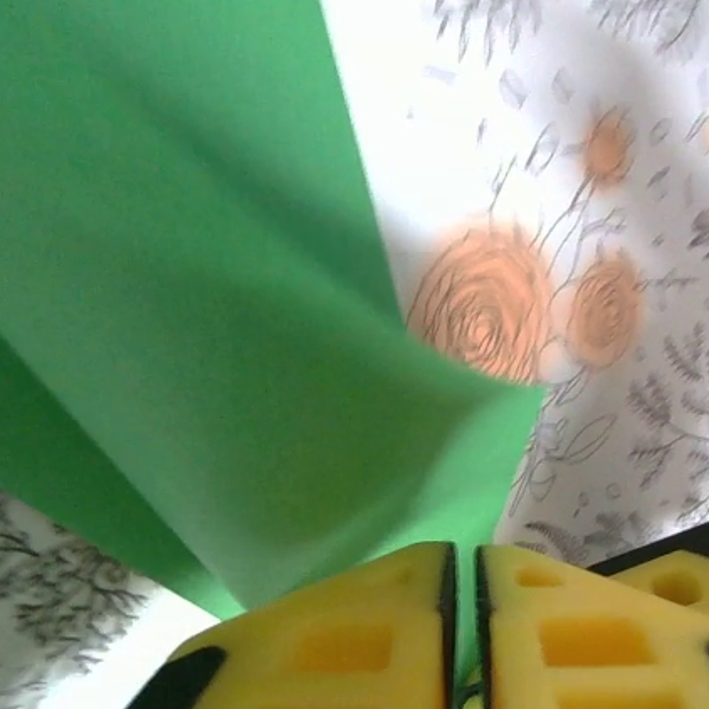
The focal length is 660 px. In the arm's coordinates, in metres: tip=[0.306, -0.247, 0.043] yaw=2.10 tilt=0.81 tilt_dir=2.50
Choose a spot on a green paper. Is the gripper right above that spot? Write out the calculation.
Green paper: at (152, 244)
Spot straight below the gripper: (362, 517)
Gap right in the image ≈ -0.031 m
Gap up in the image ≈ 0.047 m
Image right, in the arm's axes = (cos(yaw), sin(yaw)) = (cos(2.10), sin(2.10)) = (-0.505, 0.863)
Image up, in the arm's axes = (-sin(yaw), cos(yaw)) = (-0.863, -0.505)
Move = gap right × image right + gap up × image up = -0.031 × (-0.505, 0.863) + 0.047 × (-0.863, -0.505) = (-0.025, -0.050) m
Target = tip + move = (0.306, -0.247) + (-0.025, -0.050) = (0.281, -0.297) m
Length of the move = √((-0.025)² + (-0.050)²) = 0.056 m
Lined up (within 0.02 m)? 0.056 ≥ 0.02, so no
